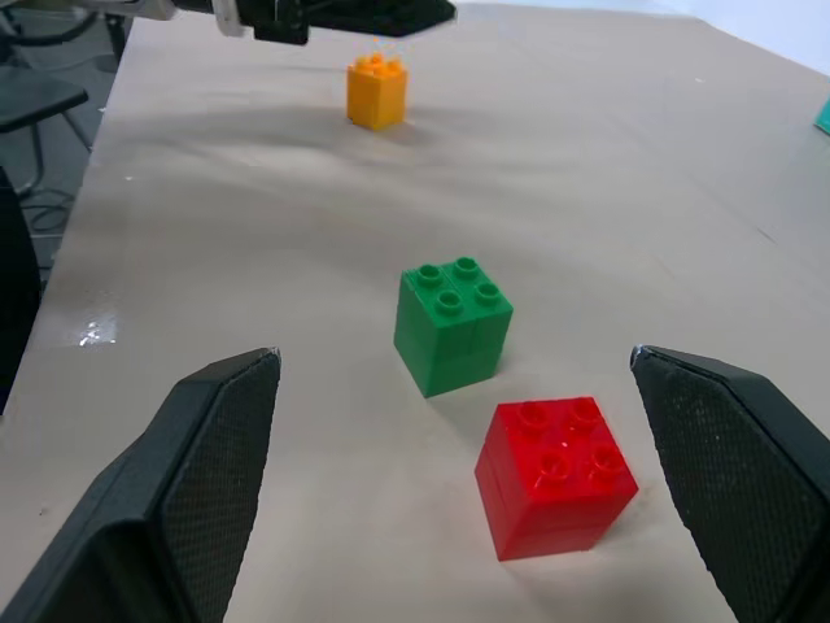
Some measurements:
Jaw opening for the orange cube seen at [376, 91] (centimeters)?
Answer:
I'd estimate 4.0 cm.
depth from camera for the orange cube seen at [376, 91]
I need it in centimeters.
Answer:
32.8 cm or so.
